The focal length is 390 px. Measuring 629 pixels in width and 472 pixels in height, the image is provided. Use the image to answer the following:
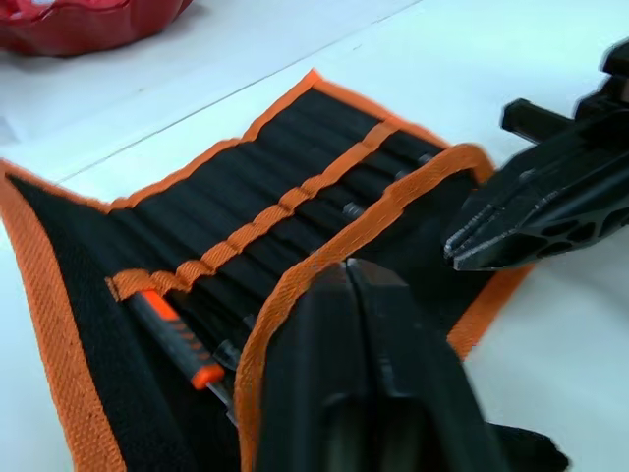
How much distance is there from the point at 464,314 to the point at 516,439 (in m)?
0.042

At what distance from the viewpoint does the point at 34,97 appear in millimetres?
298

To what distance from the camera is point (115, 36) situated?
0.323 m

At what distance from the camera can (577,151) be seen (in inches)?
4.63

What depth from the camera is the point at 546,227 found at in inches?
4.21

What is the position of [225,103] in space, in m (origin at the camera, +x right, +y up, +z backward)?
(-0.062, 0.090, -0.267)

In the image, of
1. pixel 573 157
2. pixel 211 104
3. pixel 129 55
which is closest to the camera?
pixel 573 157

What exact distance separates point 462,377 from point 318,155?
0.499 feet

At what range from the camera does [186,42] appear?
356 mm

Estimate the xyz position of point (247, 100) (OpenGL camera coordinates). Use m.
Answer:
(-0.047, 0.092, -0.266)

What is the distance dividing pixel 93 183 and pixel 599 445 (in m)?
0.244

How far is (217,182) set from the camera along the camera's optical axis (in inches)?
7.60

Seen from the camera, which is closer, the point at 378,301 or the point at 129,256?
the point at 378,301

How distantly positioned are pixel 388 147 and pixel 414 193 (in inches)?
1.55

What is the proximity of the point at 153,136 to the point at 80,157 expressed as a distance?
45mm

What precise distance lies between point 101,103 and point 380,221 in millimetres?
242

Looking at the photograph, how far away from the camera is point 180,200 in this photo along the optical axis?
18.6 cm

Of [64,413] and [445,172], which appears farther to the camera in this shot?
[445,172]

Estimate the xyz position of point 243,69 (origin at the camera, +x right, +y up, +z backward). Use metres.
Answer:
(-0.057, 0.131, -0.306)

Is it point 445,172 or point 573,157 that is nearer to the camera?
point 573,157

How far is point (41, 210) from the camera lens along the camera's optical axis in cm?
13.1

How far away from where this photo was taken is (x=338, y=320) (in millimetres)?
65

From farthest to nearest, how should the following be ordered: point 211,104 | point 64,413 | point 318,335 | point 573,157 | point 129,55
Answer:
point 129,55
point 211,104
point 573,157
point 64,413
point 318,335
